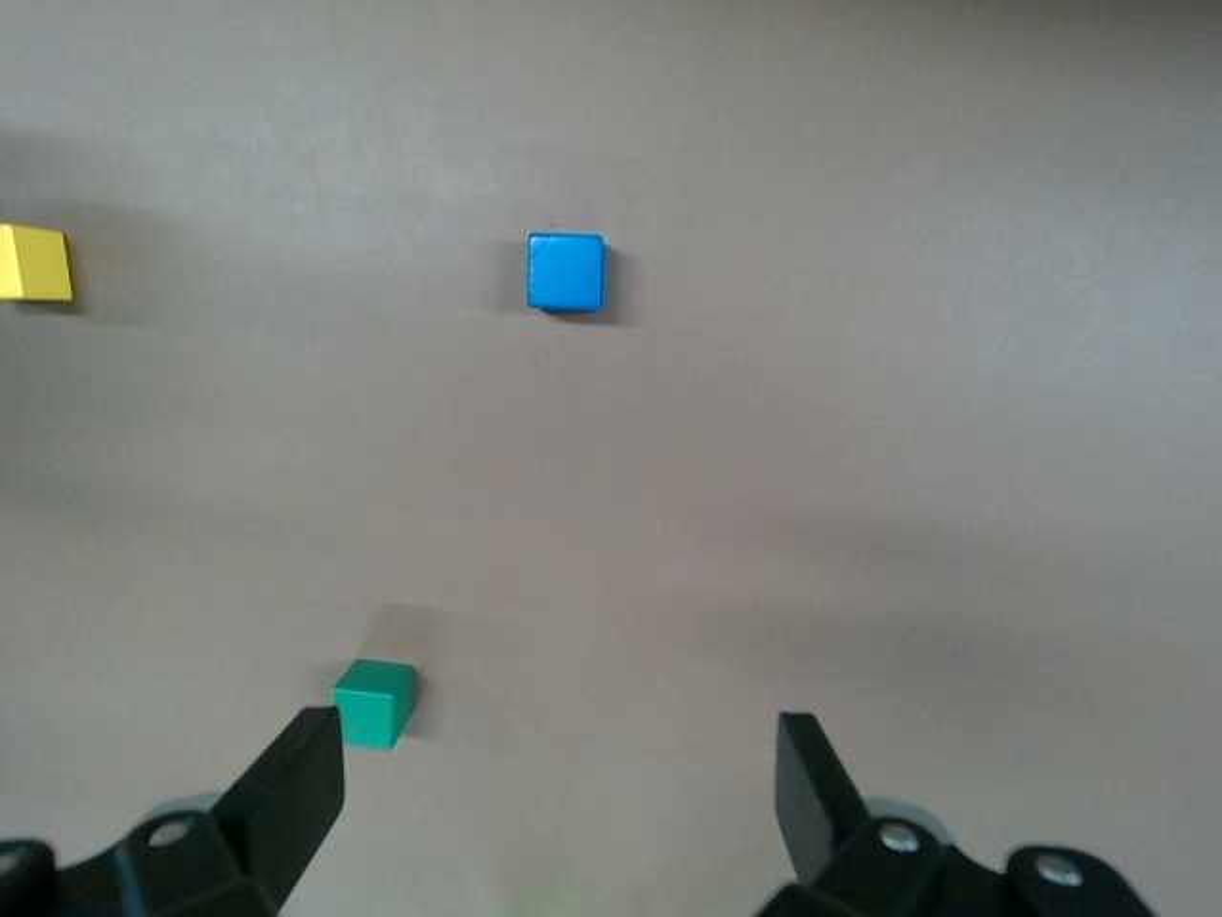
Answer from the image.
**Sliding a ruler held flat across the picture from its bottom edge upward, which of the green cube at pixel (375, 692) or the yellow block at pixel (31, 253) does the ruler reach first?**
the green cube

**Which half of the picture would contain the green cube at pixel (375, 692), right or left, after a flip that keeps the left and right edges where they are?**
left

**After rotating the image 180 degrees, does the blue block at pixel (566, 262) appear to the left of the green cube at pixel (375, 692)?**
yes

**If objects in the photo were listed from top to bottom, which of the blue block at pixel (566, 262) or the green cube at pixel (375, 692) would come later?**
the green cube

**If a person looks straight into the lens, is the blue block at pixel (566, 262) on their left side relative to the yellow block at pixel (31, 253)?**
yes

